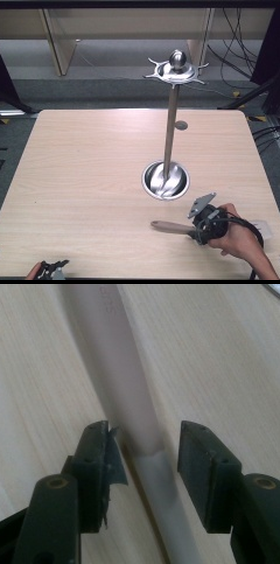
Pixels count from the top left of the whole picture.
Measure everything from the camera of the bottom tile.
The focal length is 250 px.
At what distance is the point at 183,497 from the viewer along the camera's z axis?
0.116 meters

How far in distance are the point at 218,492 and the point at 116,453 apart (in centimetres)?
4.3

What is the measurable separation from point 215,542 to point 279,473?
4.8 cm

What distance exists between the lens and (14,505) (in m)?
0.116

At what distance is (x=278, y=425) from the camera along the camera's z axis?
0.445ft

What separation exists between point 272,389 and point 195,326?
0.170 ft

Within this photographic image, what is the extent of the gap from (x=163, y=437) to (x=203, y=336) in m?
0.057

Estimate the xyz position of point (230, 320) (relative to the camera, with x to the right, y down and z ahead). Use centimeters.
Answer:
(4.7, -5.5, 13.7)

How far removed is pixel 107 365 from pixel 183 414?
0.045 m

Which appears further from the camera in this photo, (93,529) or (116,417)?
(116,417)

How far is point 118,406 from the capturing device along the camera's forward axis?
123mm

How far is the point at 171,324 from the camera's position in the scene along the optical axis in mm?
133

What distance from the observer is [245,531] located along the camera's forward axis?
0.221ft

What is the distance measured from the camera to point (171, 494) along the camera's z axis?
12.1 centimetres

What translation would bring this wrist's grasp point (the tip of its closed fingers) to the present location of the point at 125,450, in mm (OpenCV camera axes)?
(-7, 6, 5)

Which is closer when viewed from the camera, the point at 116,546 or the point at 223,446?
the point at 223,446

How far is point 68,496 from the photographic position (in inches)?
2.41

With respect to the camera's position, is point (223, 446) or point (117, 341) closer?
point (223, 446)

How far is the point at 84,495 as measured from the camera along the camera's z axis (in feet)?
0.231

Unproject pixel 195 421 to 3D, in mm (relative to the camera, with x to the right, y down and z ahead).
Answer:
(28, -1, 130)

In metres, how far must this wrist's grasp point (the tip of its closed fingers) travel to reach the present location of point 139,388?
0.027

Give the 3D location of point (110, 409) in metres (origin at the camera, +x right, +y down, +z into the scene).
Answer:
(-0.015, -0.007, 0.125)

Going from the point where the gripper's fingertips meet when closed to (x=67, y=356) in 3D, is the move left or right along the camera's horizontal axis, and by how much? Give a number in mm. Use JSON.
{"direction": "left", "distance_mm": 37}

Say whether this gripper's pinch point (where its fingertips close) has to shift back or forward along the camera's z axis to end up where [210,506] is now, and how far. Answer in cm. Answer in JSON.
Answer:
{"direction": "back", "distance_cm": 3.8}

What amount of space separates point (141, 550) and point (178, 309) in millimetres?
123
